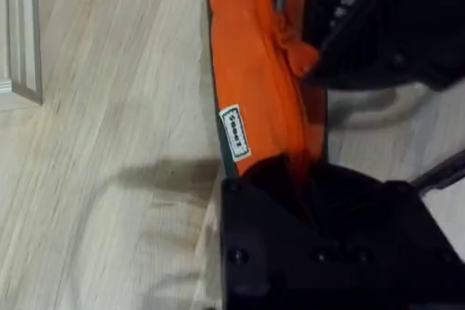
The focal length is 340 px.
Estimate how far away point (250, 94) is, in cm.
19.7
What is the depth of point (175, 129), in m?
0.282
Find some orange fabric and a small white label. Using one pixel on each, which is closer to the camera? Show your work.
Orange fabric: pixel (263, 55), depth ≈ 18.4 cm
Small white label: pixel (230, 115), depth ≈ 21.2 cm
Depths: 18.4 < 21.2
Answer: orange fabric
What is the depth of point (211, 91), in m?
0.287
